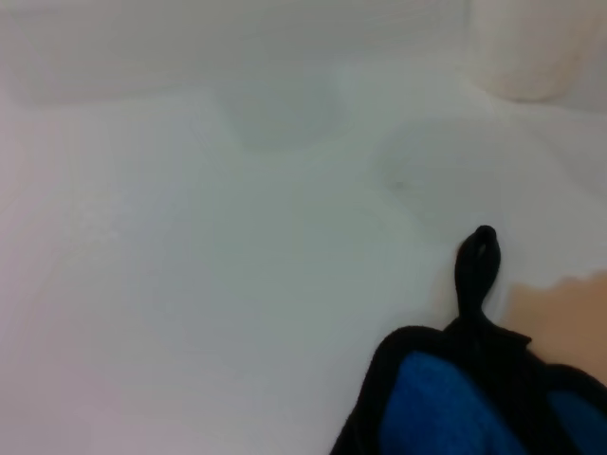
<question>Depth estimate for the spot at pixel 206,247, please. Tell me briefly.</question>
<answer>Approximately 20.4 centimetres.</answer>
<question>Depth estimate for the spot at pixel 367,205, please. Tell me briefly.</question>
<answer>Approximately 21.0 centimetres.</answer>
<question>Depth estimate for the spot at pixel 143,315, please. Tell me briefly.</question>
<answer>Approximately 19.5 centimetres.</answer>
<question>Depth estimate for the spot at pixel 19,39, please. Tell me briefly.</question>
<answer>Approximately 25.6 centimetres.</answer>
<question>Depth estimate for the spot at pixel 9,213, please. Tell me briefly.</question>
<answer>Approximately 21.4 centimetres.</answer>
